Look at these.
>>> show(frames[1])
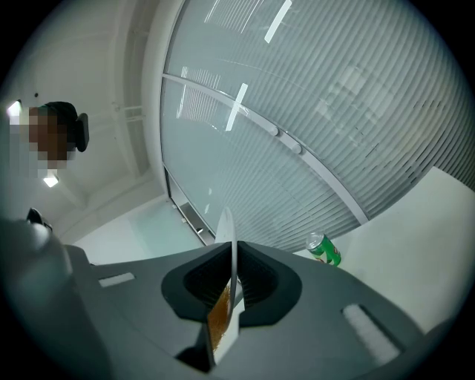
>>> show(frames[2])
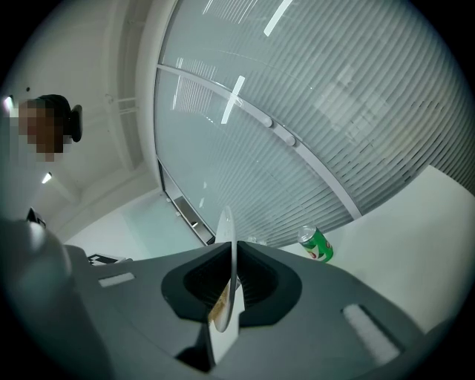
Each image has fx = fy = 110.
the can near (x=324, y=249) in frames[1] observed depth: 22 cm
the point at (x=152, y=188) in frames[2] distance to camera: 201 cm
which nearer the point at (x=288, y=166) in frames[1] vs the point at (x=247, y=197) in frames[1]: the point at (x=288, y=166) in frames[1]
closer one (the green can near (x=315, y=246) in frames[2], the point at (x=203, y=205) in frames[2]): the green can near (x=315, y=246) in frames[2]
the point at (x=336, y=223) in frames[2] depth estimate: 34 cm
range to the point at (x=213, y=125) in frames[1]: 55 cm
